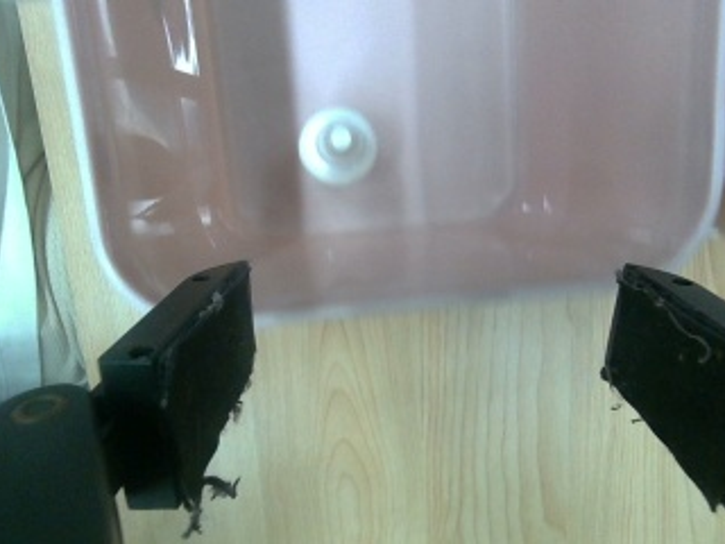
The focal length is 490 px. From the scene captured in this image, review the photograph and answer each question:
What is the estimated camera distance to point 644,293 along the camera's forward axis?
8.5 cm

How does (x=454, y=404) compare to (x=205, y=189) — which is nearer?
(x=205, y=189)

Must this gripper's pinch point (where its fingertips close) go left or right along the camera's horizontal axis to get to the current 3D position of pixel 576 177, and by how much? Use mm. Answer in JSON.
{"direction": "right", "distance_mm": 85}

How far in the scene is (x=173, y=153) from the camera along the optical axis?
21.6 cm

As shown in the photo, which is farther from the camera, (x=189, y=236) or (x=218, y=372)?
(x=189, y=236)

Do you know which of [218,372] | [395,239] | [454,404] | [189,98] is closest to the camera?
[218,372]

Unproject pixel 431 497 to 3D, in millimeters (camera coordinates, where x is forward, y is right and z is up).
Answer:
(282, 40, -130)

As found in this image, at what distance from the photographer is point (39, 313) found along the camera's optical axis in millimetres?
279

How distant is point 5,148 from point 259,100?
0.438 ft

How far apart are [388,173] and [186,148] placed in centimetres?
9.3

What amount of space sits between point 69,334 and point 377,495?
200 millimetres

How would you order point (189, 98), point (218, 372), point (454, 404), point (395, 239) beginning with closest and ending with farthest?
1. point (218, 372)
2. point (189, 98)
3. point (395, 239)
4. point (454, 404)

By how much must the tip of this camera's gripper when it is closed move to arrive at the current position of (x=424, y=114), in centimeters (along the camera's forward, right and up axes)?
(12.5, 1.7, 8.2)

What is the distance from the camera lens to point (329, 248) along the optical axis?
24.9 cm

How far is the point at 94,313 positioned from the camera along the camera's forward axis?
9.72 inches

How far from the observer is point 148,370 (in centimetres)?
6.4

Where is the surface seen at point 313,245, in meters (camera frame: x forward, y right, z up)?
(0.248, -0.024, 0.013)

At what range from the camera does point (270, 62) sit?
0.748 feet

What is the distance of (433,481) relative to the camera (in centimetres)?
28.0

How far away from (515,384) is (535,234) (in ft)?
0.280

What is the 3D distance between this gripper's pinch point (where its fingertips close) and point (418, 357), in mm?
158

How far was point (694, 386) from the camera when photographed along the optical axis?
0.242 feet

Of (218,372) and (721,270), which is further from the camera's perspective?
(721,270)

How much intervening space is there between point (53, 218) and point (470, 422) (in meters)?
0.252

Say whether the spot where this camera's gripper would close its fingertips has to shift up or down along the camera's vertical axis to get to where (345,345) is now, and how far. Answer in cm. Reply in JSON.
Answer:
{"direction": "down", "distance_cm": 3.2}

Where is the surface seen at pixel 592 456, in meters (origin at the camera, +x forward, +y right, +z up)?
(0.284, 0.136, -0.109)

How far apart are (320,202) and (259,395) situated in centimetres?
10.6
